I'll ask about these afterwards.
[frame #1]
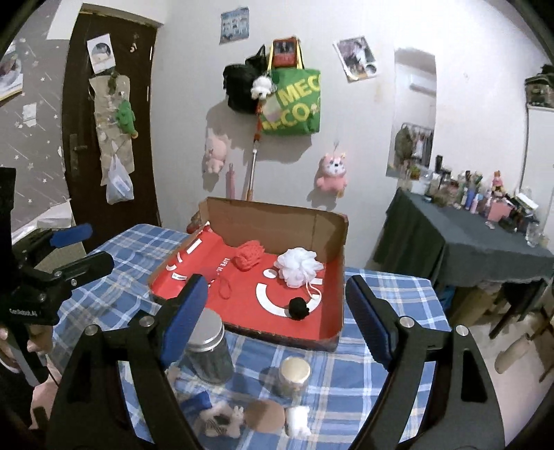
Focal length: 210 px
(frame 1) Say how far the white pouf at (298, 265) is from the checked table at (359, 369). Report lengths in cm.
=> 24.8
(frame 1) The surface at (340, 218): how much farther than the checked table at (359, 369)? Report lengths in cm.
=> 20.3
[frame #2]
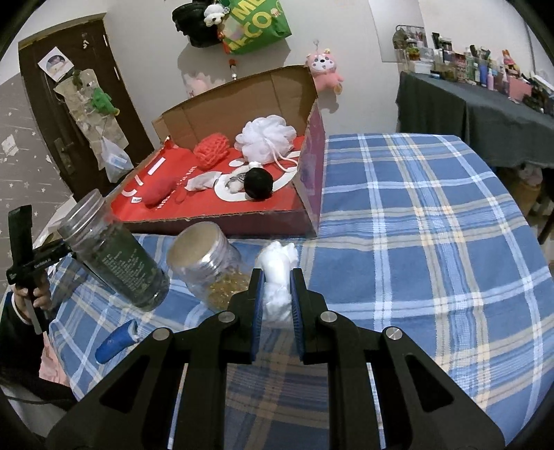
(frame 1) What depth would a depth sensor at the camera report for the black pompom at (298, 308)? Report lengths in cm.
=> 35.7
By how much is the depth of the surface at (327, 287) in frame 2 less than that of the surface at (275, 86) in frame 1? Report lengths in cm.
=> 78.4
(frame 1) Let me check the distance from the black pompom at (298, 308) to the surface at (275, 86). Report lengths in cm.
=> 103.1
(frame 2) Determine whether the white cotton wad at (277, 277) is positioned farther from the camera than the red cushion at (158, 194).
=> No.
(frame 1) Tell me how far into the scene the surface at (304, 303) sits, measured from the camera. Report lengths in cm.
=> 36.7
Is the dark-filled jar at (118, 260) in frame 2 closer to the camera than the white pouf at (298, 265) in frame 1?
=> Yes.
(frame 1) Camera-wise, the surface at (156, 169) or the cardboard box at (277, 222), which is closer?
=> cardboard box at (277, 222)
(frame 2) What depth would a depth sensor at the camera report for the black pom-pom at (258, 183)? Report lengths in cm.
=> 25.0
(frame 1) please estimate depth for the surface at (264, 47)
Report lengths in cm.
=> 100.2
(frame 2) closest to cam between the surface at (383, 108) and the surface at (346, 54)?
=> surface at (346, 54)
